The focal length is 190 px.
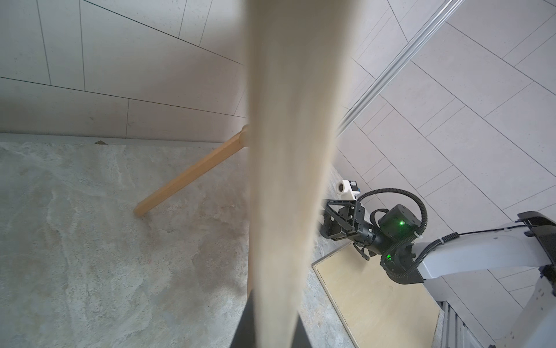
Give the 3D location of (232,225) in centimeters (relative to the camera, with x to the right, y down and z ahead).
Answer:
(-7.4, 8.0, 38.9)

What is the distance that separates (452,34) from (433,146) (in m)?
0.320

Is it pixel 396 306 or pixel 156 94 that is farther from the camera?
pixel 396 306

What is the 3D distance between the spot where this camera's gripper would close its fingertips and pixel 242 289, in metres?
0.263

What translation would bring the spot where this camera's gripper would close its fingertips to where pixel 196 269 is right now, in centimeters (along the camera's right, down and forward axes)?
(-11.6, 7.7, 21.1)

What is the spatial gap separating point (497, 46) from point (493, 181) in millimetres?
357

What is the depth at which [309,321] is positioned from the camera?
1.170 feet

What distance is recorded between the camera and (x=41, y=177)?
0.268 metres

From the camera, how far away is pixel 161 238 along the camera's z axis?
0.305 metres

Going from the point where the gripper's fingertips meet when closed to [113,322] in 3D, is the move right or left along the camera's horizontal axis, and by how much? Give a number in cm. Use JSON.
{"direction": "left", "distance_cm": 18.2}

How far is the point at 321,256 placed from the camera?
1.552 feet

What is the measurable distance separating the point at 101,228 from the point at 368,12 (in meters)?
0.710

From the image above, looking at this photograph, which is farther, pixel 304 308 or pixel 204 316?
pixel 304 308

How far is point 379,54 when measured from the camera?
636 millimetres

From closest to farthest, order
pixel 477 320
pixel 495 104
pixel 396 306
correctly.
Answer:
pixel 396 306
pixel 495 104
pixel 477 320

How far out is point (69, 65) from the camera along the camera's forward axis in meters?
0.287

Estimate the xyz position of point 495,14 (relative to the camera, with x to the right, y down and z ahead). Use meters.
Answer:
(0.632, -0.440, 0.546)

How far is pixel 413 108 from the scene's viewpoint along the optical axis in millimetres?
687

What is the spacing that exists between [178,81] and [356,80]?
604mm

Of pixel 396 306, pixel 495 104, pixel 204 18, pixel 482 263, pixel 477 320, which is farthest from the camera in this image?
pixel 477 320

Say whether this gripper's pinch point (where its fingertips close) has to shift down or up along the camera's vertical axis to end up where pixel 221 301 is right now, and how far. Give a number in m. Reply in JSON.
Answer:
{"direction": "down", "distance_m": 0.120}

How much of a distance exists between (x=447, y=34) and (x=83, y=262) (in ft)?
3.344

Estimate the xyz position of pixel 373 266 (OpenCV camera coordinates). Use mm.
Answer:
(302, 227, 561)

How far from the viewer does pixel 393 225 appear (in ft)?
1.518

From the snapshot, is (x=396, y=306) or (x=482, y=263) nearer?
(x=482, y=263)

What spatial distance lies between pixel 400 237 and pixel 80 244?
0.591m

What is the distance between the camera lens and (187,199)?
36.8 cm
